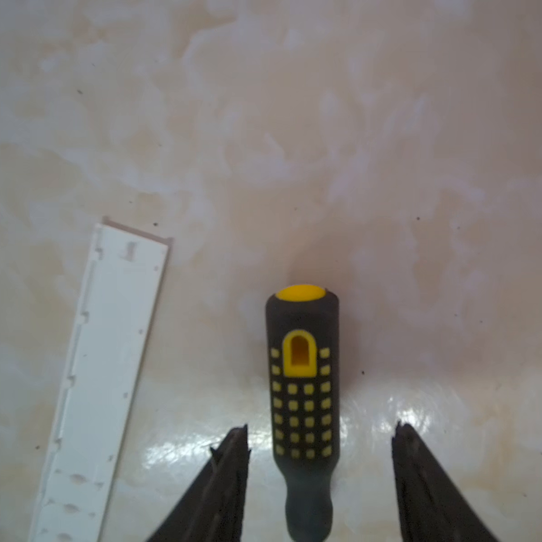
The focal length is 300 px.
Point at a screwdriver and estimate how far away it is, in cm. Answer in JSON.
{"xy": [302, 311], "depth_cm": 9.8}
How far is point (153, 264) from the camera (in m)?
0.120
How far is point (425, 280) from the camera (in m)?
0.122
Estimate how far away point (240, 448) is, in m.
0.090
